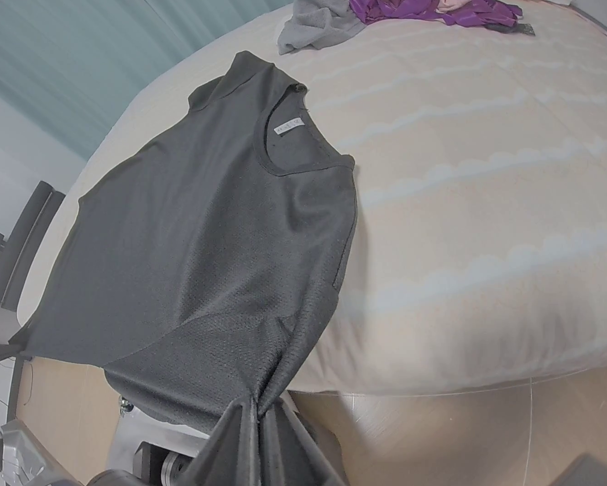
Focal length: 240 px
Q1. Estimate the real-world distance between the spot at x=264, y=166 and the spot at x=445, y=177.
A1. approximately 15.4 centimeters

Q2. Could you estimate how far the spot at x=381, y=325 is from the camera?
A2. approximately 13.7 centimeters

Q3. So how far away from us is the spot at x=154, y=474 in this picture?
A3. approximately 26.0 centimeters

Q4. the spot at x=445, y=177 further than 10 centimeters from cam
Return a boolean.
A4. true

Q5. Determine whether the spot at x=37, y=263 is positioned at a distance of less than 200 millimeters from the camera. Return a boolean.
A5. false

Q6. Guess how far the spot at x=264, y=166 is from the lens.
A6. approximately 22.4 centimeters

